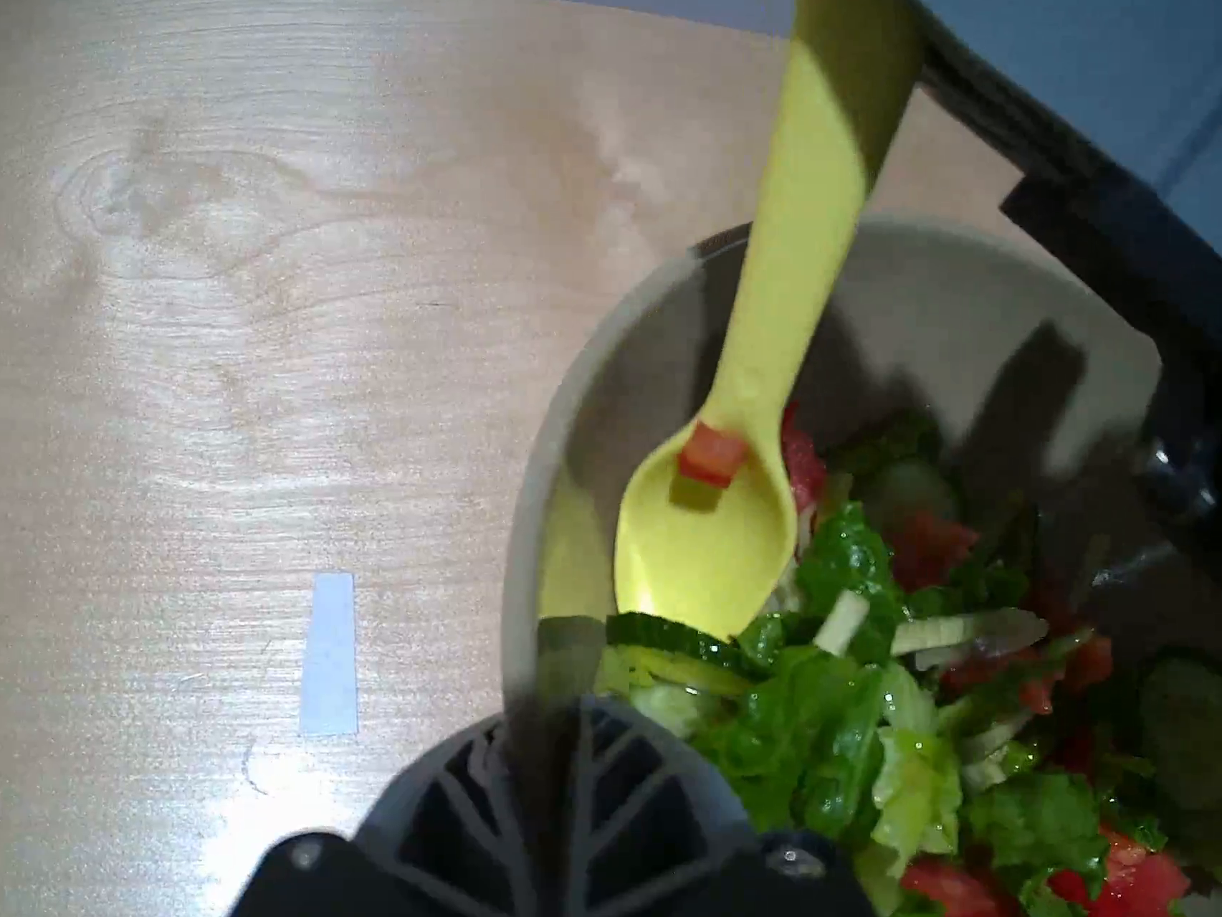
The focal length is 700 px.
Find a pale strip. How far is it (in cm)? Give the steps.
Location: (330, 654)
Edges: (325, 573), (329, 738)
Apparent size = sqrt((329 - 325)**2 + (738 - 573)**2) = 165 px
Actual size ~ 4.2 cm
Depth = focal length * actual size / apparent size = 700 * 4.2 / 165 = 17.8 cm
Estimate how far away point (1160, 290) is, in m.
0.08
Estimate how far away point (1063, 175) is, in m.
0.08
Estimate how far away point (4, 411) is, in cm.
18.1
